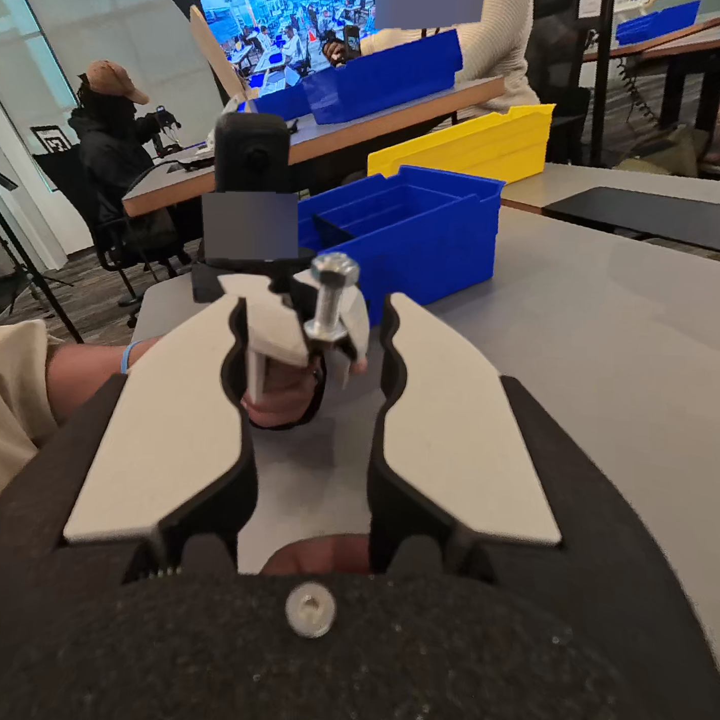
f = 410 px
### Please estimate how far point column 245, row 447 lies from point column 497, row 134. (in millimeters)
711 millimeters

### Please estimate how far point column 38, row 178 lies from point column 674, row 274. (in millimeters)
5340 millimeters

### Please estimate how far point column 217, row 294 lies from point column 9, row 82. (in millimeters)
5348 millimeters

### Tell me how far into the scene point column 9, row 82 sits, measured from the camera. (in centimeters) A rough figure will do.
339 centimeters

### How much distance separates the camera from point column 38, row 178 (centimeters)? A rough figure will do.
379 centimeters

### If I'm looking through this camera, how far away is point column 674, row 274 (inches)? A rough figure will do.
16 inches

